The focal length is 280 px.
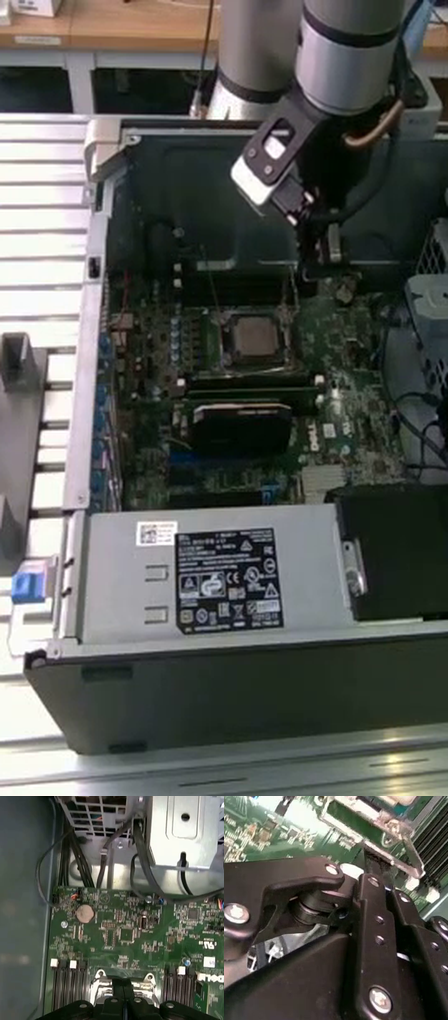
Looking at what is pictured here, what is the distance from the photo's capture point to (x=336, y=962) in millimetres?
79

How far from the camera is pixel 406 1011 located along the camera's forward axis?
0.244ft

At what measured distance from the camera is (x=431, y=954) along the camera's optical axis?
8.9 centimetres

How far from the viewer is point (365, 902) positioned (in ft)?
0.330

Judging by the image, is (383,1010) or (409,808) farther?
(409,808)

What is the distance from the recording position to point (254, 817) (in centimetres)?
19.3

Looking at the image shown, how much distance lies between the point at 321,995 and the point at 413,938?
4.3 centimetres

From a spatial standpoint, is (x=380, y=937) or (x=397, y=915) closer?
(x=380, y=937)

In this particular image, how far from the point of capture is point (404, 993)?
3.14 inches

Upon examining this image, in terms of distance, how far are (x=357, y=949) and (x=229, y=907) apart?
0.035 meters

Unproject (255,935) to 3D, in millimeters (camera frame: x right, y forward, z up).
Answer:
(-20, 72, -7)

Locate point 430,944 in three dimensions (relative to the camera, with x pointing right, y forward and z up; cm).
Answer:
(3.1, 9.3, -1.2)

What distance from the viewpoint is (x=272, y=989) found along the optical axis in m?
0.063

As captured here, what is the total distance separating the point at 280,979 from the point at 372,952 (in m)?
0.025

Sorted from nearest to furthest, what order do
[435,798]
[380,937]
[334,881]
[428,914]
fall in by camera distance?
[380,937] < [334,881] < [435,798] < [428,914]

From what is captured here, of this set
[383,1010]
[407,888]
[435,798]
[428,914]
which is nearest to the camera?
[383,1010]

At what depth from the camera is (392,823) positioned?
187 mm

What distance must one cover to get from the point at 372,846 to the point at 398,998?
110 millimetres

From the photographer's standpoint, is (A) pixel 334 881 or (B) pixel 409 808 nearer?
(A) pixel 334 881

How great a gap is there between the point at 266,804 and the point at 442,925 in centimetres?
12.5

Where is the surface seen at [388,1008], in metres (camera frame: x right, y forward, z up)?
(0.011, 0.063, -0.022)

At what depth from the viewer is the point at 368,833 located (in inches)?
7.79
